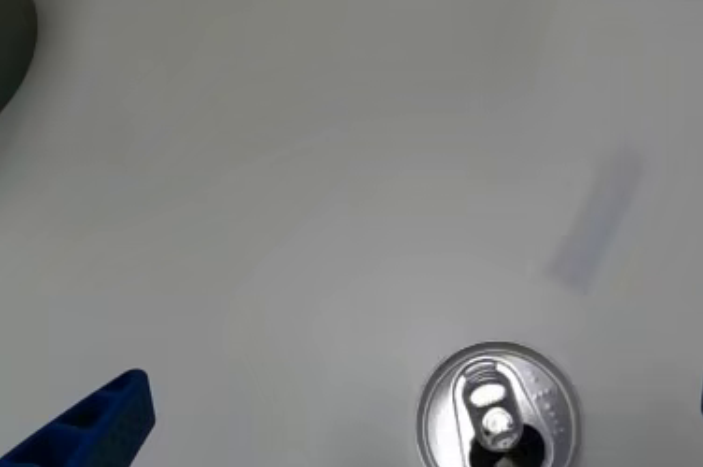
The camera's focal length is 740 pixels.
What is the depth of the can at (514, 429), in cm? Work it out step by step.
Real size: about 4.9 cm
Opposite edges: (417, 429), (578, 429)
Apparent size = 578 - 417 = 161 px
Distance from the camera = focal length * real size / apparent size = 740 * 4.9 / 161 = 22.5 cm
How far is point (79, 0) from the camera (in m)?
0.435
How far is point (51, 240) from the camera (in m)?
0.373
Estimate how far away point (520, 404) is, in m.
0.227
